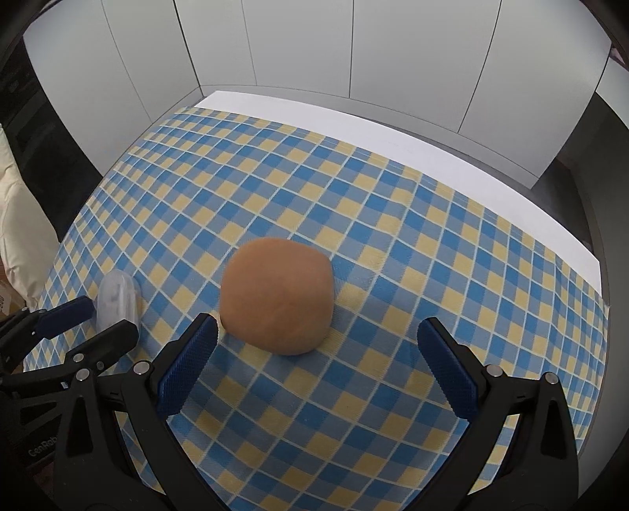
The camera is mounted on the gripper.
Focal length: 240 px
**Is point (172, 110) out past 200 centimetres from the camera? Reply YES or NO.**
NO

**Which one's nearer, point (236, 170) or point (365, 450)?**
The closer one is point (365, 450).

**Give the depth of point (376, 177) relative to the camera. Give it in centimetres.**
Somewhere near 17.2 centimetres.

